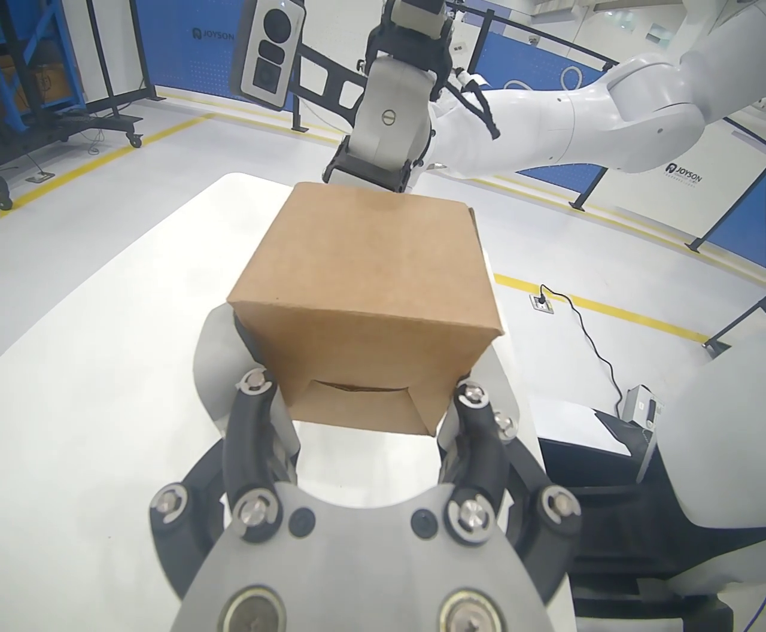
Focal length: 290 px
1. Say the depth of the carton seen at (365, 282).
approximately 8.9 centimeters
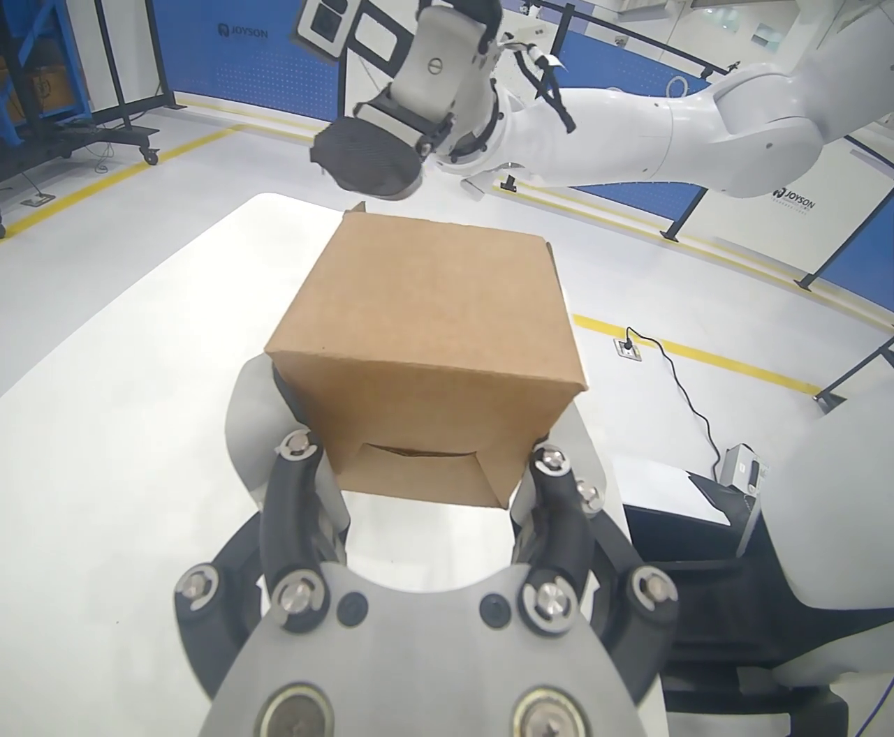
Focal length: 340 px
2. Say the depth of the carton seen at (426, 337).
approximately 8.7 centimeters
